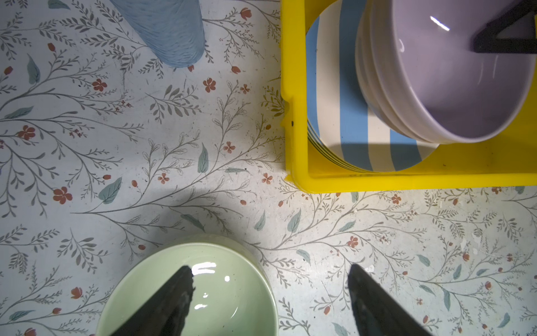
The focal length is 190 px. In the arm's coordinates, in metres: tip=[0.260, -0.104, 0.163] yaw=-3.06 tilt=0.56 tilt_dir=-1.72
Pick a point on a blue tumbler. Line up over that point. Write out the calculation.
Blue tumbler: pixel (166, 22)
Spot straight below the gripper: (250, 219)
Gap right in the picture ≈ -0.078 m
Gap up in the picture ≈ 0.175 m
Picture right, in the arm's axes = (cos(yaw), sin(yaw)) = (cos(-3.06), sin(-3.06)) = (-0.997, -0.082)
Picture up, in the arm's axes = (-sin(yaw), cos(yaw)) = (0.082, -0.997)
Move = gap right × picture right + gap up × picture up = -0.078 × (-0.997, -0.082) + 0.175 × (0.082, -0.997) = (0.092, -0.168) m
Goal = tip + move = (0.260, -0.104) + (0.092, -0.168) = (0.352, -0.272) m
Length of the move = √(0.092² + (-0.168)²) = 0.192 m
Lined up before the move (within 0.02 m)? 0.192 ≥ 0.02, so no
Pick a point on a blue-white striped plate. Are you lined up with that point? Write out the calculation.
Blue-white striped plate: pixel (351, 137)
Spot straight below the gripper: (250, 219)
Gap right in the picture ≈ 0.115 m
Gap up in the picture ≈ 0.094 m
Picture right, in the arm's axes = (cos(yaw), sin(yaw)) = (cos(-3.06), sin(-3.06)) = (-0.997, -0.082)
Picture up, in the arm's axes = (-sin(yaw), cos(yaw)) = (0.082, -0.997)
Move = gap right × picture right + gap up × picture up = 0.115 × (-0.997, -0.082) + 0.094 × (0.082, -0.997) = (-0.107, -0.103) m
Goal = tip + move = (0.260, -0.104) + (-0.107, -0.103) = (0.153, -0.207) m
Length of the move = √((-0.107)² + (-0.103)²) = 0.149 m
Lined up (within 0.02 m)? 0.149 ≥ 0.02, so no
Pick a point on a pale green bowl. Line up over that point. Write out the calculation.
Pale green bowl: pixel (233, 303)
Spot straight below the gripper: (250, 219)
Gap right in the picture ≈ -0.020 m
Gap up in the picture ≈ -0.098 m
Picture right, in the arm's axes = (cos(yaw), sin(yaw)) = (cos(-3.06), sin(-3.06)) = (-0.997, -0.082)
Picture up, in the arm's axes = (-sin(yaw), cos(yaw)) = (0.082, -0.997)
Move = gap right × picture right + gap up × picture up = -0.020 × (-0.997, -0.082) + (-0.098) × (0.082, -0.997) = (0.012, 0.099) m
Goal = tip + move = (0.260, -0.104) + (0.012, 0.099) = (0.272, -0.005) m
Length of the move = √(0.012² + 0.099²) = 0.100 m
Lined up before the move (within 0.02 m)? 0.100 ≥ 0.02, so no
